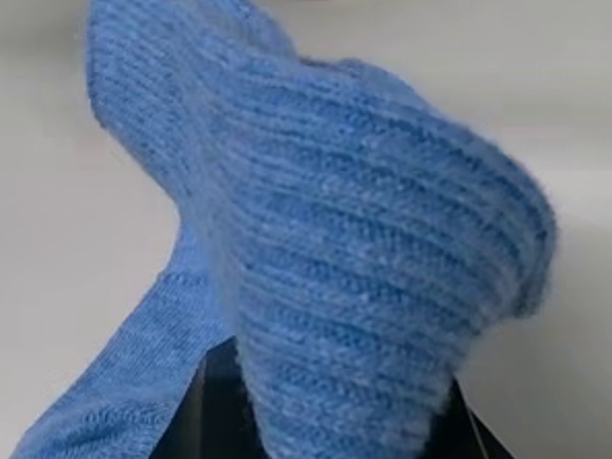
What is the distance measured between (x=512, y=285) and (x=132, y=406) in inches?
2.24

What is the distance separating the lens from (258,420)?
0.210ft

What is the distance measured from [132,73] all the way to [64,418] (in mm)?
48

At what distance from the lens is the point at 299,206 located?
0.062 meters

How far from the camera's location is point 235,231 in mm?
66

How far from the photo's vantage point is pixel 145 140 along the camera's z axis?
0.333ft

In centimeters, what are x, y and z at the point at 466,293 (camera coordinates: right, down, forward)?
(1.2, 0.5, 6.4)

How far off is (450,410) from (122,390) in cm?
5.7

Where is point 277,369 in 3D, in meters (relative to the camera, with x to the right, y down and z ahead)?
(-0.002, 0.011, 0.062)

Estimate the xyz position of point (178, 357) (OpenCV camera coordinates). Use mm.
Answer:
(-18, 18, 114)

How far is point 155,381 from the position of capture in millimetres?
112

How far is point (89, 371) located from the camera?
0.409 ft

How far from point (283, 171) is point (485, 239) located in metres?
0.017

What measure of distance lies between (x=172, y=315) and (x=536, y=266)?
0.064 m

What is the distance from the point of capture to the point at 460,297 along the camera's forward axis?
64 mm

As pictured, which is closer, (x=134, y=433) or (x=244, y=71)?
(x=244, y=71)

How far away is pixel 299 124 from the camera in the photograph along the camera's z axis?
63 millimetres

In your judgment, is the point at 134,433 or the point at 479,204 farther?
the point at 134,433

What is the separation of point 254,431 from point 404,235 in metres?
0.020

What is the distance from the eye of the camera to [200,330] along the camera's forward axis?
114mm
